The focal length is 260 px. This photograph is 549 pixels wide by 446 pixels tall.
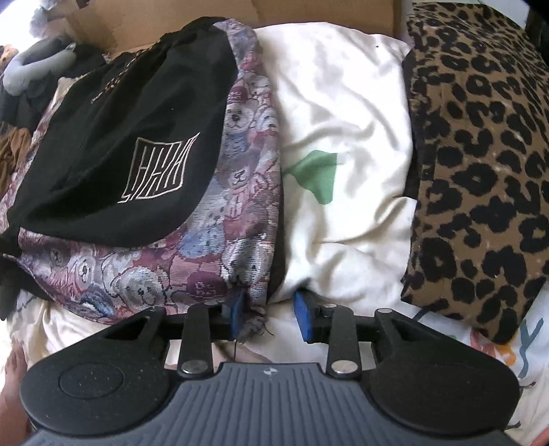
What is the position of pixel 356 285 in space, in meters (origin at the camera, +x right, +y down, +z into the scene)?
(0.050, 0.031, 0.143)

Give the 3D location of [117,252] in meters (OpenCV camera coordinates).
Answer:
(-0.125, 0.016, 0.177)

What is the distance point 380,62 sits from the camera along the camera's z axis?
218 millimetres

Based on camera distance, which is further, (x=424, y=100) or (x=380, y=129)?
(x=380, y=129)

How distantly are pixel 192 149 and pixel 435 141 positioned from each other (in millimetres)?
193

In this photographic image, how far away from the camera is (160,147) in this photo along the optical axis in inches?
8.84

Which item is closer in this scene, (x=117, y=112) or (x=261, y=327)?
(x=261, y=327)

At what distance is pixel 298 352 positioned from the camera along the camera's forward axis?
13.7 cm

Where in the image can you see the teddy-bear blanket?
[213, 247]

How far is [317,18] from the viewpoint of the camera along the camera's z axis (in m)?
0.282

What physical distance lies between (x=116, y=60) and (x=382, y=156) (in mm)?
534

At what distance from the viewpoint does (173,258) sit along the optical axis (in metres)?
0.165

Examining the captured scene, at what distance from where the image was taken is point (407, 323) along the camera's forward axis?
75mm

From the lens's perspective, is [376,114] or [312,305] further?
[376,114]

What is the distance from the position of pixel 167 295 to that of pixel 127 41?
74.3cm

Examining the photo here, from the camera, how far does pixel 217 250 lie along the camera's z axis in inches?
6.16

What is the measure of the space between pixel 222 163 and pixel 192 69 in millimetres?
184

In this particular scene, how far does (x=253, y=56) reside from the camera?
0.244 m
